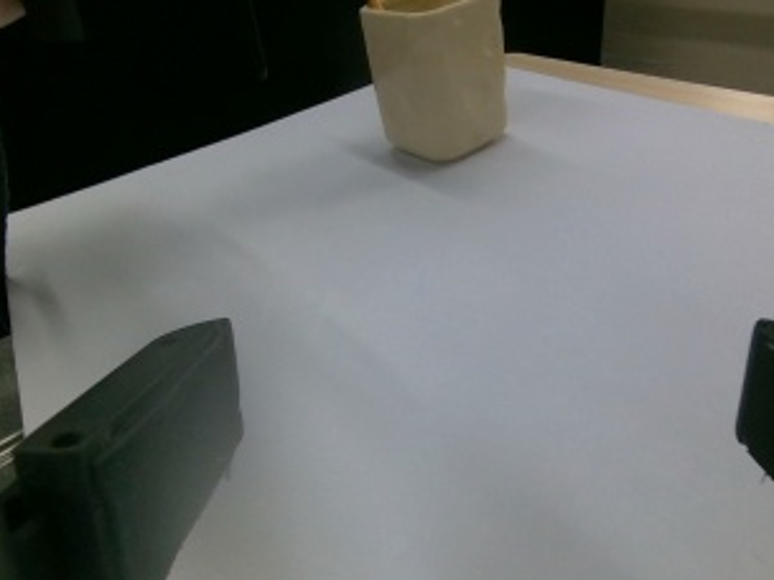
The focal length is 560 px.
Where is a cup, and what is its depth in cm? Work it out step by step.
Position in the image: (436, 77)
Edges: (372, 81), (502, 81)
Apparent span = 502 − 372 = 130 px
Real span ≈ 9.8 cm
Depth = focal length × real span / apparent span = 560 × 9.8 / 130 = 42.2 cm
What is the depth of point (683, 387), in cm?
22.9
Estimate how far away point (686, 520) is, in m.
0.186
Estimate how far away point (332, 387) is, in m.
0.262
